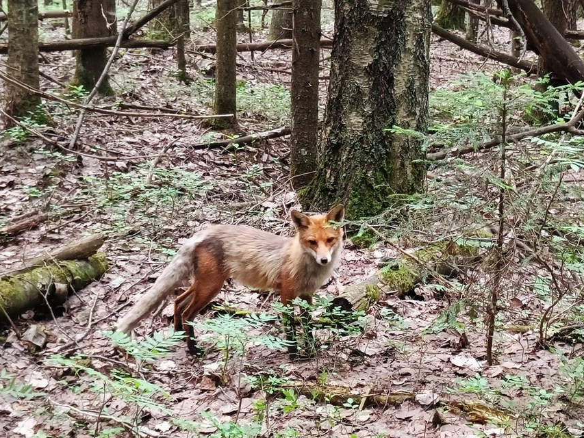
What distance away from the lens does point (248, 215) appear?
323 inches

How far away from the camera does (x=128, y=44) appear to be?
12708 mm

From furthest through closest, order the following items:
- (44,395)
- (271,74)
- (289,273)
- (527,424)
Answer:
(271,74) > (289,273) > (44,395) > (527,424)

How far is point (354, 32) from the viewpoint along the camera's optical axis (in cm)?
683

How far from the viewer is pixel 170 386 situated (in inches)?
204

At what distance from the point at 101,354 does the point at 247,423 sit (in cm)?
202

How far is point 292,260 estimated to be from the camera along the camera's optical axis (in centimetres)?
565

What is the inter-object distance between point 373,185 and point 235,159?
401cm

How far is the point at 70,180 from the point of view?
375 inches

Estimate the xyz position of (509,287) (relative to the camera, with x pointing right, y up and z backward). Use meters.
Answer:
(1.74, -0.54, -4.39)

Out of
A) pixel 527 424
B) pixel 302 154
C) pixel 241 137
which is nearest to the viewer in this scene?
pixel 527 424

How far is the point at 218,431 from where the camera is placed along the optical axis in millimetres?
4086

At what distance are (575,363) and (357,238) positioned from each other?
332 centimetres

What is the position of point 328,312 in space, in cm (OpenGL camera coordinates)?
(35, -91, -531)

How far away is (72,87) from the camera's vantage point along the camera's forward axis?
11.6 m

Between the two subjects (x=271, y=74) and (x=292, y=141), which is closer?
(x=292, y=141)

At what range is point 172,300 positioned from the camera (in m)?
6.82

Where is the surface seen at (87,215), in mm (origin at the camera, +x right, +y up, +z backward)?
(-3157, 47, -8428)

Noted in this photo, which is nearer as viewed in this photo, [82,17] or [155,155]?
[155,155]

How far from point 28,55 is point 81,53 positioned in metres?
2.22

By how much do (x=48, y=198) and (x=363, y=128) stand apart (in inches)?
201

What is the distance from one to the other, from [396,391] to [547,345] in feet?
5.40
